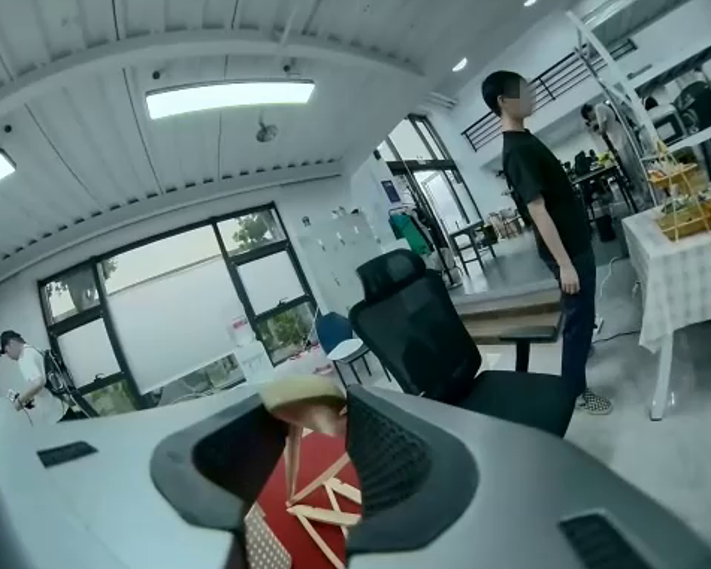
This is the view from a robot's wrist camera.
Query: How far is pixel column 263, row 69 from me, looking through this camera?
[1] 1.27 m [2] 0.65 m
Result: [1]
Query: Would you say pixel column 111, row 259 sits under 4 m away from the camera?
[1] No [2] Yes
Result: [2]
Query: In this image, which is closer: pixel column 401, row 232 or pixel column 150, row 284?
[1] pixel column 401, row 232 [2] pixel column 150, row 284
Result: [2]
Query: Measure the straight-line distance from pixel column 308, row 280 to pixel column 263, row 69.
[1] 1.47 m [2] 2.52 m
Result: [2]
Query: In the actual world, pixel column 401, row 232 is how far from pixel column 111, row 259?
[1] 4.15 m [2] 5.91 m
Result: [1]
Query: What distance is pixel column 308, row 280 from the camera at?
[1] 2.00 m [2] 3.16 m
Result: [2]
